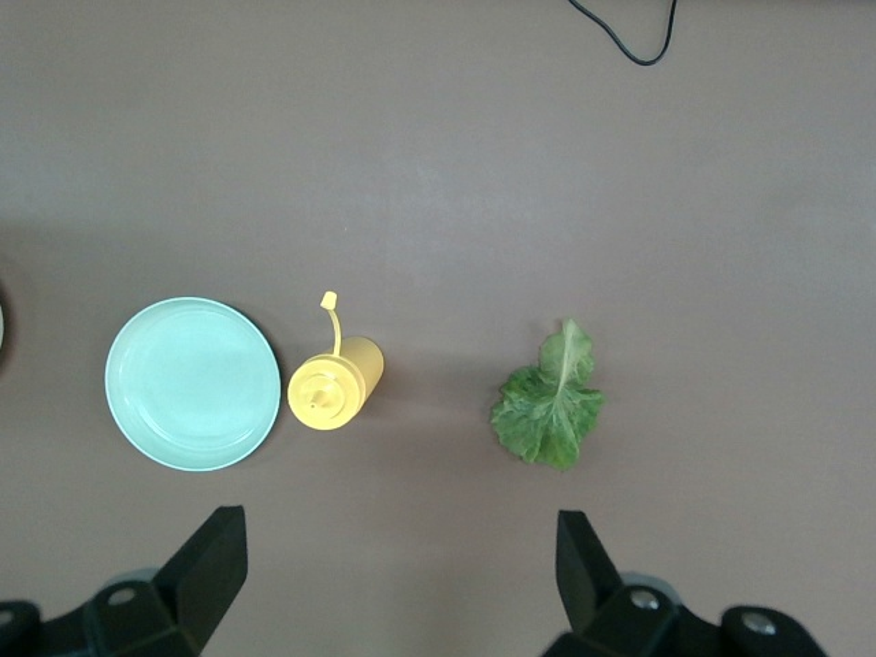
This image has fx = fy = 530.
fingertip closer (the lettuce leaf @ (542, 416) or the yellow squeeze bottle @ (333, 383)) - the yellow squeeze bottle
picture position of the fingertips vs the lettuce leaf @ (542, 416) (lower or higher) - lower
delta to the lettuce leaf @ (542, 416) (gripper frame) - right by 12.8 cm / down by 8.6 cm / forward by 42.2 cm
